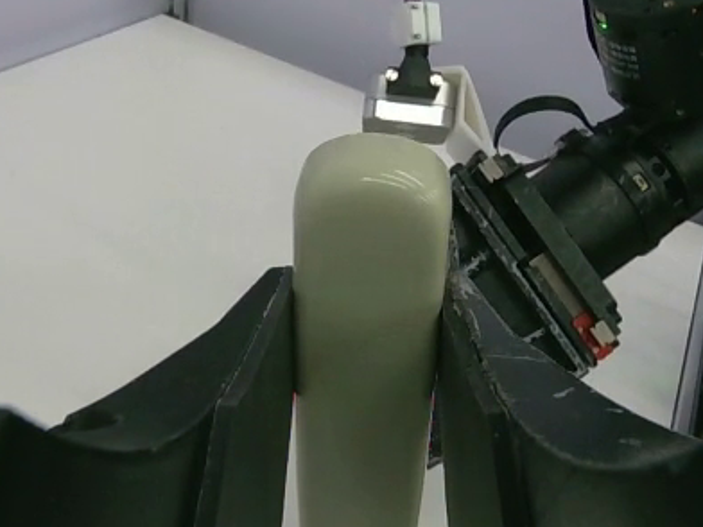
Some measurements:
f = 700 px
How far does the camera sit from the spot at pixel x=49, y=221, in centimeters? 55.3
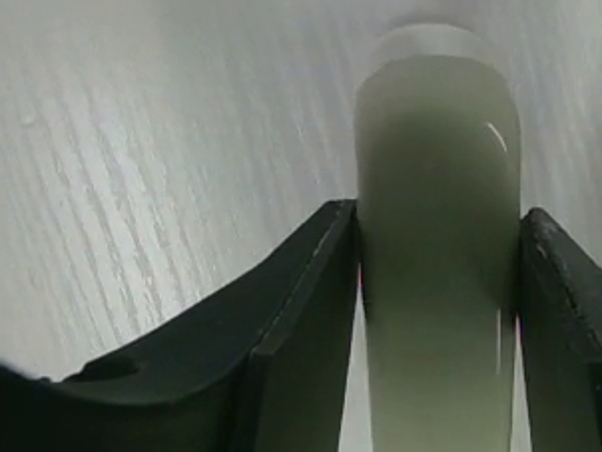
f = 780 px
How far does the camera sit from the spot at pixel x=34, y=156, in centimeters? 18.5
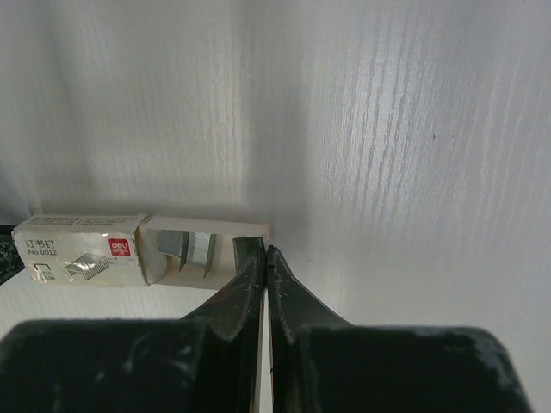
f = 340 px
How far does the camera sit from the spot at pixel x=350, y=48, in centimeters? 11.9
